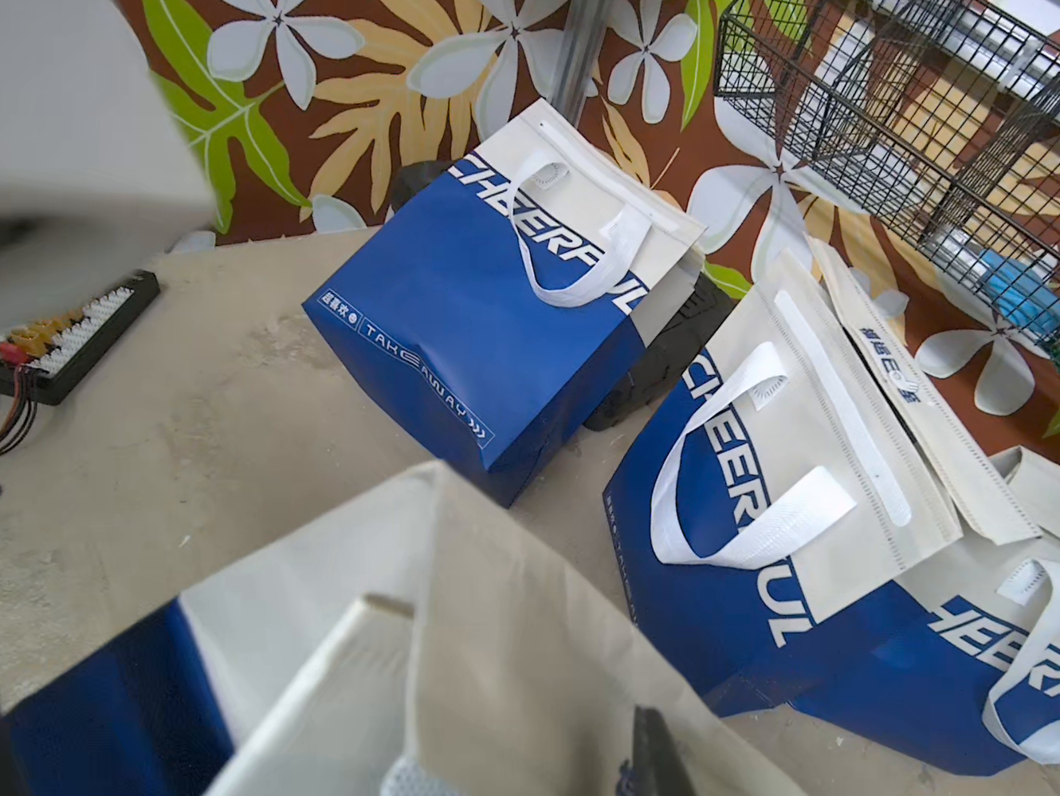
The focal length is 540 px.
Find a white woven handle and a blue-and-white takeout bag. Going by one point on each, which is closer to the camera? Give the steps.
White woven handle: at (813, 502), depth ≈ 27.1 cm
Blue-and-white takeout bag: at (510, 293), depth ≈ 40.4 cm
Compare the depths: 27.1 < 40.4
Closer to the camera: white woven handle
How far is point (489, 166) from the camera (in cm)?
45.1
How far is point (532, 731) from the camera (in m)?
0.077
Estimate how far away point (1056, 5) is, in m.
0.410
